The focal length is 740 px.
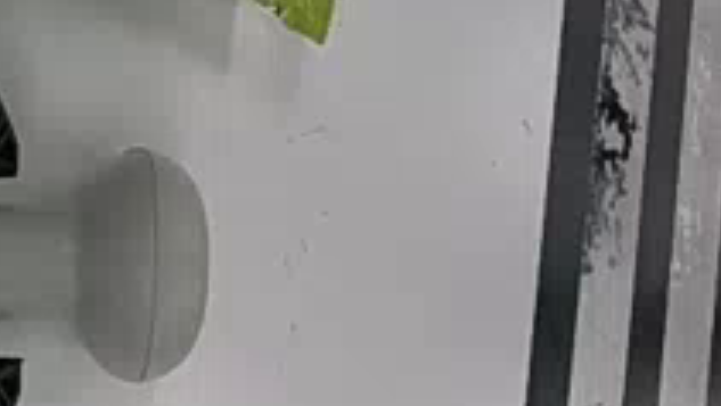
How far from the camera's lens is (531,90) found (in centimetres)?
48.3

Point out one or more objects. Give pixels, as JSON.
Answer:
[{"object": "scanner", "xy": [145, 267]}]

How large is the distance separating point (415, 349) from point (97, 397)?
7.36 inches

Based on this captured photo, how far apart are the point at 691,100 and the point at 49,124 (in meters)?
3.121

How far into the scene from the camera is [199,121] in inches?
11.24

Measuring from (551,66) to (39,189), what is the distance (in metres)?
0.361

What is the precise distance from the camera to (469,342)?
430 mm

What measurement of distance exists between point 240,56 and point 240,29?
0.036 feet

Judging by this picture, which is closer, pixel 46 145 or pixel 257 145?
pixel 46 145

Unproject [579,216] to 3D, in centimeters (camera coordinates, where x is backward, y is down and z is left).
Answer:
(-231.3, 4.6, -63.5)

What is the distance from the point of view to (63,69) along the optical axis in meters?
0.241

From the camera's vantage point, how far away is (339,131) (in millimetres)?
349

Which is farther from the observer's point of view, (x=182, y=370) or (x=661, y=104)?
(x=661, y=104)

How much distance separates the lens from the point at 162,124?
0.889 feet

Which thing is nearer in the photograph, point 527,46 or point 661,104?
point 527,46

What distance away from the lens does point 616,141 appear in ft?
8.237

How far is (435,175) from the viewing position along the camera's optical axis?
0.406 metres

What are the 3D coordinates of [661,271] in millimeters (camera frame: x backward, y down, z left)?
(-2814, 253, -1060)
